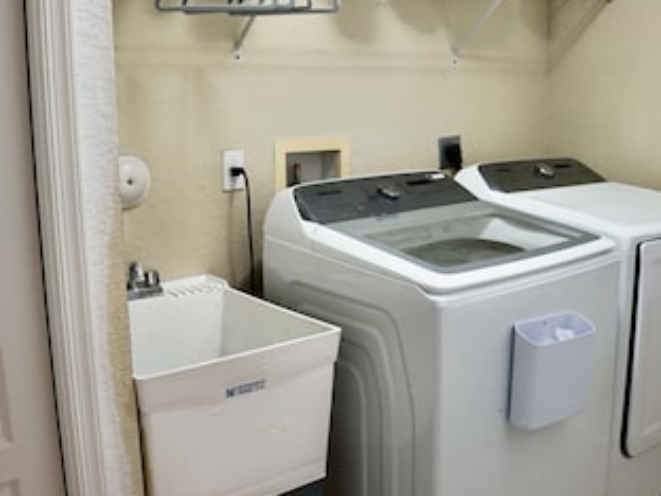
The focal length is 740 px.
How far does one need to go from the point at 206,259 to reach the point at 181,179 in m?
0.25

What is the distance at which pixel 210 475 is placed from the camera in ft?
5.35

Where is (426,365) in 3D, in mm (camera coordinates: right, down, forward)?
(220, 267, 1714)

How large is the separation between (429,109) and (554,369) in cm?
115

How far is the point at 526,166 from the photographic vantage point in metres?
2.67

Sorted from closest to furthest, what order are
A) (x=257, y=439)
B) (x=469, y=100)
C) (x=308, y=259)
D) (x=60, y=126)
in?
(x=60, y=126) → (x=257, y=439) → (x=308, y=259) → (x=469, y=100)

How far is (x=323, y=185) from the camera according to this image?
215 centimetres

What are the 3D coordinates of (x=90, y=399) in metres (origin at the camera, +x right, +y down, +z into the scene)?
(-0.43, 0.27, 1.34)

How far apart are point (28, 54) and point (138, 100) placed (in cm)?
73

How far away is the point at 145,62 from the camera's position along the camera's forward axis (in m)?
1.95

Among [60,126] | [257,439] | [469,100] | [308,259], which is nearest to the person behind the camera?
[60,126]

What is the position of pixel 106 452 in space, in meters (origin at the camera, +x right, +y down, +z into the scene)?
(-0.41, 0.38, 1.38)

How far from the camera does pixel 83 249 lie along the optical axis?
50.3 inches

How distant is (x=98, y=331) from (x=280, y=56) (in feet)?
3.87

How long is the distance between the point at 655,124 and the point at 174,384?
208 cm

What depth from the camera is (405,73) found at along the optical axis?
2548 mm

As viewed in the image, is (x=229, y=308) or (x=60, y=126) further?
(x=229, y=308)

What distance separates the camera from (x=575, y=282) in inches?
76.5

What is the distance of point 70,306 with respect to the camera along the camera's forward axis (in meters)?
1.29

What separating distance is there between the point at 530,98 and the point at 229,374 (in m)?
1.95

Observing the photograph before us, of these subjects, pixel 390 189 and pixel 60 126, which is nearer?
pixel 60 126

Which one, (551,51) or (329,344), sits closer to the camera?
(329,344)

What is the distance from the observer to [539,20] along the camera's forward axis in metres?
2.97
